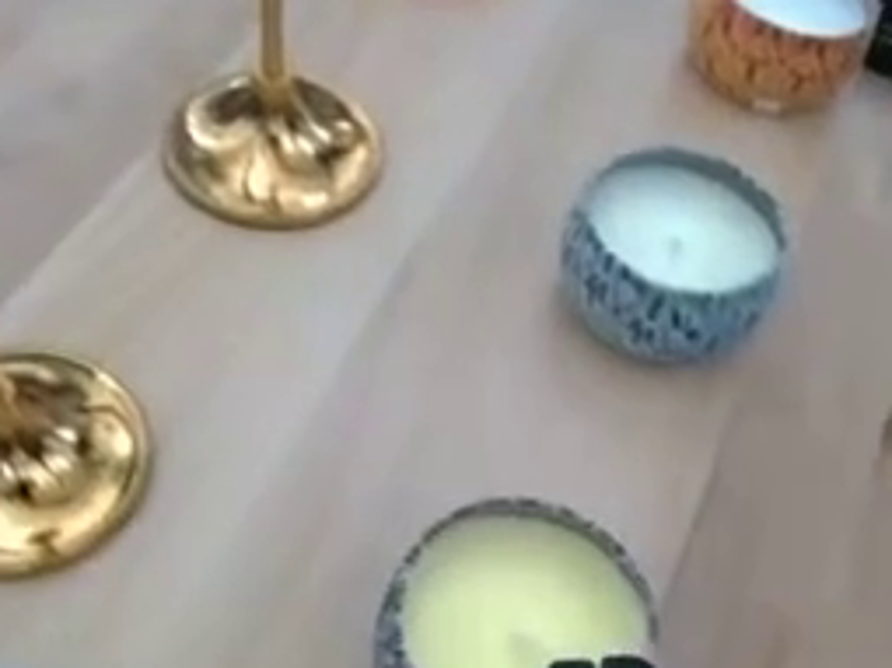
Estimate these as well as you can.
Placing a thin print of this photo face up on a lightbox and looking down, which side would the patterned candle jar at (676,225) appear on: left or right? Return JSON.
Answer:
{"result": "right"}
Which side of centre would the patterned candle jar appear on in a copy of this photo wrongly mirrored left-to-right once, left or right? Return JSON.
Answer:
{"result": "left"}
